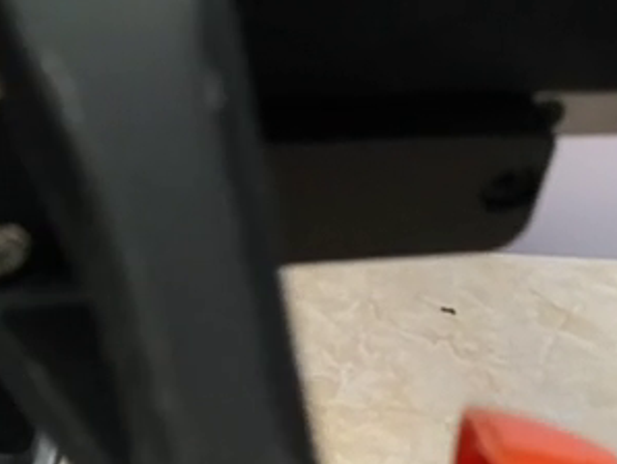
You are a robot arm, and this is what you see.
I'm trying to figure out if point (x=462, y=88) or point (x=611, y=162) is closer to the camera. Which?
point (x=462, y=88)
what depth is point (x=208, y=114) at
6.1 cm
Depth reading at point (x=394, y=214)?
12.4 cm
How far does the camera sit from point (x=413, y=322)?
66.8 cm
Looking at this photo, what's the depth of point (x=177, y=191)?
5.8 cm
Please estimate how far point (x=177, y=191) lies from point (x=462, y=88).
7.0 cm
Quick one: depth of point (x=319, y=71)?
11.6 cm
